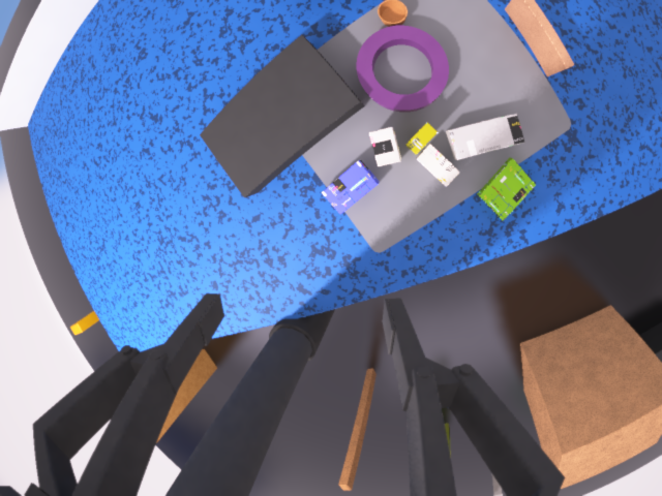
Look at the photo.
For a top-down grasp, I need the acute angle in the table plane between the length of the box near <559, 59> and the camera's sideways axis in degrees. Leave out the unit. 58
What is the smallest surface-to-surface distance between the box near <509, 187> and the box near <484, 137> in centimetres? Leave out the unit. 1.7
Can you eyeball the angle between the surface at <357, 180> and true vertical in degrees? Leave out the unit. 90
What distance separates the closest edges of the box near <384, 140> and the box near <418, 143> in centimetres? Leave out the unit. 0.9
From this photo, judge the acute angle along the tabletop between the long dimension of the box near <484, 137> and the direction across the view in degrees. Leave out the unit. 20
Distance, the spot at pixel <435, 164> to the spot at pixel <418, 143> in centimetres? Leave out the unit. 5.0
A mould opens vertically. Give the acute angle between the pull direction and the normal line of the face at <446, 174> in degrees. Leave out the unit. 0
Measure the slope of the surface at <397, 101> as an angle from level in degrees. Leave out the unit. 0
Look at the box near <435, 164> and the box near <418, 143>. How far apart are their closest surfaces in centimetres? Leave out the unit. 0.4
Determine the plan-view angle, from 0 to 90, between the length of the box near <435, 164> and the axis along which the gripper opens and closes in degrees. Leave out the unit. 39
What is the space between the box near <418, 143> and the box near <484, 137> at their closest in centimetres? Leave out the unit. 1.7
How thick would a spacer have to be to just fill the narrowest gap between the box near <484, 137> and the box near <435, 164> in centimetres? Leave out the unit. 0.9
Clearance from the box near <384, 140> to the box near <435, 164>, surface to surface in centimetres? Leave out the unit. 1.9
